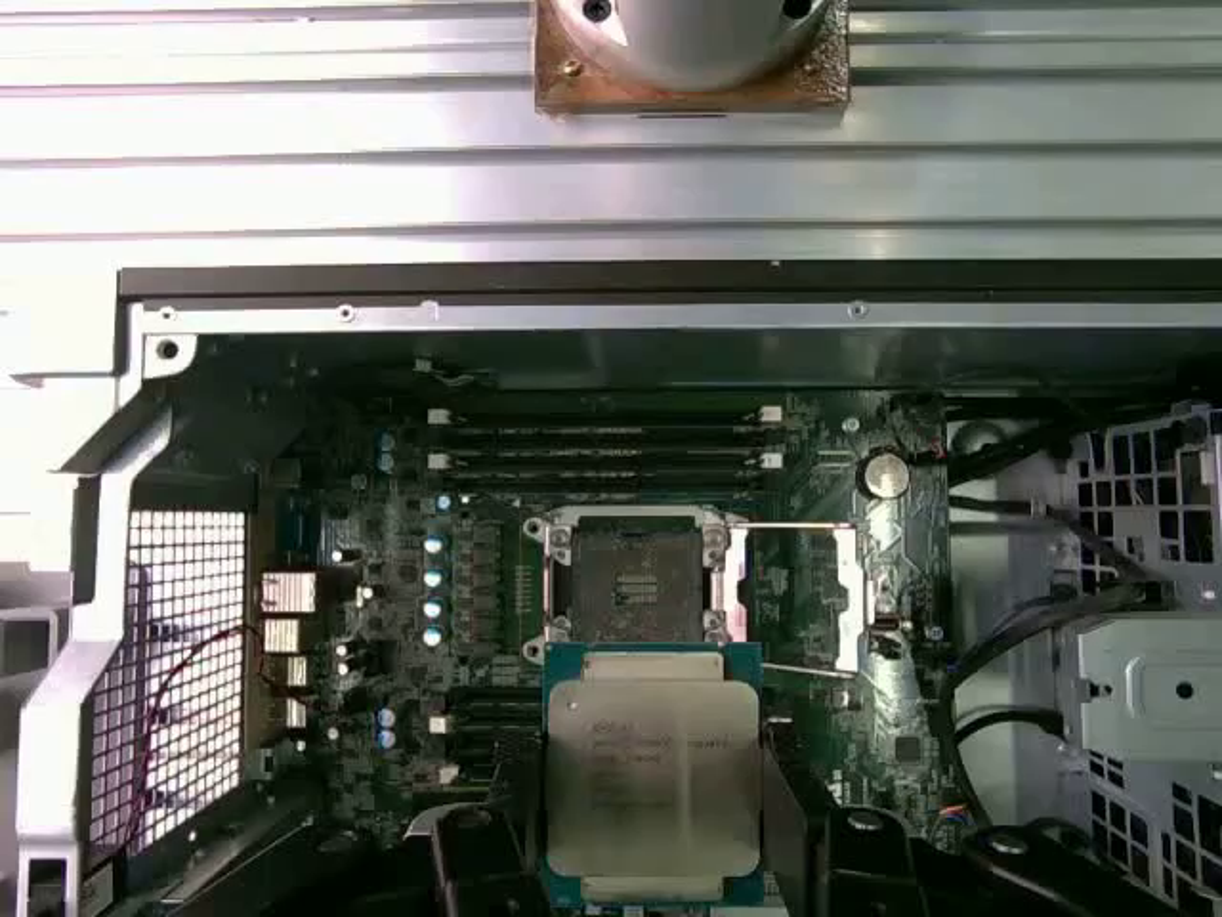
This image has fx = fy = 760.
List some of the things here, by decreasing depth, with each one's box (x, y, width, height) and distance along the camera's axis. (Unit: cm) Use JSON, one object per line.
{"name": "black cable", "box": [949, 399, 221, 88], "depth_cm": 35.4}
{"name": "green computer motherboard", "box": [267, 374, 682, 470], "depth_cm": 35.1}
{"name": "black cable", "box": [955, 707, 110, 36], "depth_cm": 34.5}
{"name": "black cable", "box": [949, 495, 214, 86], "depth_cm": 31.4}

